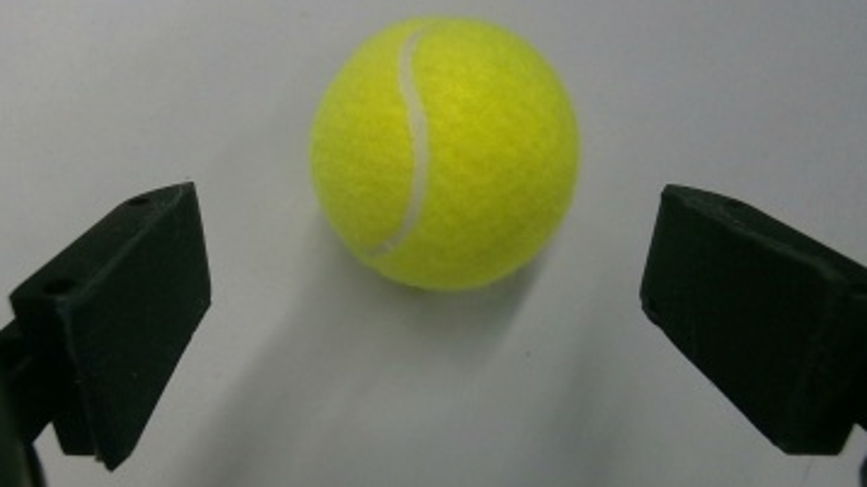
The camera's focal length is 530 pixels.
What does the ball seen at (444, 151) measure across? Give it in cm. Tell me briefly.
My estimate is 6.1 cm.
